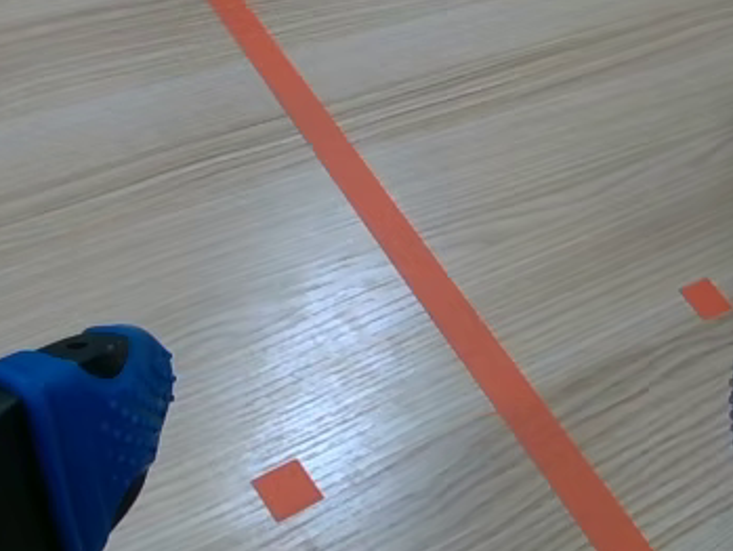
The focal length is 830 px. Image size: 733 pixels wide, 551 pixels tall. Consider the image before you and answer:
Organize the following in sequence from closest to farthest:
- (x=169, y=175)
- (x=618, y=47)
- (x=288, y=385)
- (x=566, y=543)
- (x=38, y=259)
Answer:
(x=566, y=543) < (x=288, y=385) < (x=38, y=259) < (x=169, y=175) < (x=618, y=47)

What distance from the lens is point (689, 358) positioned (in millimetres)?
361

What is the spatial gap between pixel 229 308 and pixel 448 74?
0.663 ft

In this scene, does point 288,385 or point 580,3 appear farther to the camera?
point 580,3

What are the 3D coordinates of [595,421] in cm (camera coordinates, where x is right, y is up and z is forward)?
(9.5, -6.0, 33.6)

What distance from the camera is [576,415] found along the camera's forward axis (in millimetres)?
337

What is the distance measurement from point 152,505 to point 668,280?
0.25 m

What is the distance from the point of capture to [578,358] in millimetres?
355

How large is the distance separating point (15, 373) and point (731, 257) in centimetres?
38.1

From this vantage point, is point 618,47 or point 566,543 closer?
point 566,543

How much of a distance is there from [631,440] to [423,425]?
86 mm

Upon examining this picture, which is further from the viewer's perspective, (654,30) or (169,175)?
(654,30)

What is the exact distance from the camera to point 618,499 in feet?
1.03

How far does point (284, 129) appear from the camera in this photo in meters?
0.43

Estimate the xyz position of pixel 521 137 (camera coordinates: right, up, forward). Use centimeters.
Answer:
(8.3, 7.3, 44.5)

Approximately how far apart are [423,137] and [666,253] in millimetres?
137

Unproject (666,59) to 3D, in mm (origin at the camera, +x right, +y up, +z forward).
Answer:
(183, 131, 504)

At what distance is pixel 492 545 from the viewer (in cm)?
29.8

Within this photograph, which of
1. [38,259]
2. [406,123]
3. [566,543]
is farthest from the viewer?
[406,123]

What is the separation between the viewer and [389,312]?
362 mm

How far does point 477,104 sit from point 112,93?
0.637ft

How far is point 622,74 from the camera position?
0.49 m

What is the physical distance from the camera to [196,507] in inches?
11.73
